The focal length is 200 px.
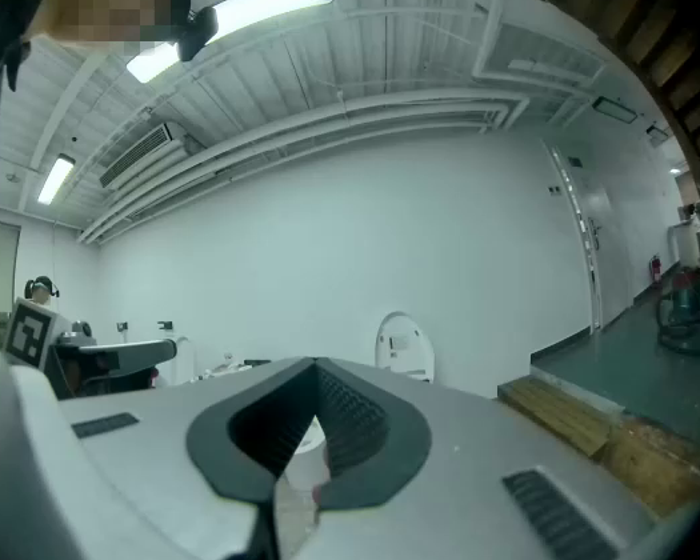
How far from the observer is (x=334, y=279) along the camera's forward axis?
1634mm

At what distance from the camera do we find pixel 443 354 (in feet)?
5.014

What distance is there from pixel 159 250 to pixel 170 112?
162.8 cm

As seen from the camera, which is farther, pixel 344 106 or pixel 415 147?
pixel 415 147

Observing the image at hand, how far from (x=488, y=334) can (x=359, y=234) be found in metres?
1.345

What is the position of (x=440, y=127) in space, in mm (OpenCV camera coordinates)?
(958, -1484, 1640)

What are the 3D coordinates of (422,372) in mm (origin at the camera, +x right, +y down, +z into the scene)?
(535, 677, 1413)

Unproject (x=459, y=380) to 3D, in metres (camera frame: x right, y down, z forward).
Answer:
(0.899, 0.819, 1.503)

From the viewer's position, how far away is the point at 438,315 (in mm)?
1551

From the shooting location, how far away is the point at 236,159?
143.5 cm

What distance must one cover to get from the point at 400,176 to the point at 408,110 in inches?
22.47

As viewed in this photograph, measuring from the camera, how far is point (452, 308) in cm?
154.4

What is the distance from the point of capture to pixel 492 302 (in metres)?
1.520

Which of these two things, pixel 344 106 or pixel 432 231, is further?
pixel 432 231

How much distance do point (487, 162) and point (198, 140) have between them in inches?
112.68

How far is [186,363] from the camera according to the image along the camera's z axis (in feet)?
4.562

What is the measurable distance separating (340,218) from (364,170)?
20.10 inches

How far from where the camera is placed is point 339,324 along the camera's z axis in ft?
5.276

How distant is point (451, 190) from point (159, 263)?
3.270 metres

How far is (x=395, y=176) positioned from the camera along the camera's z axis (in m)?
1.644
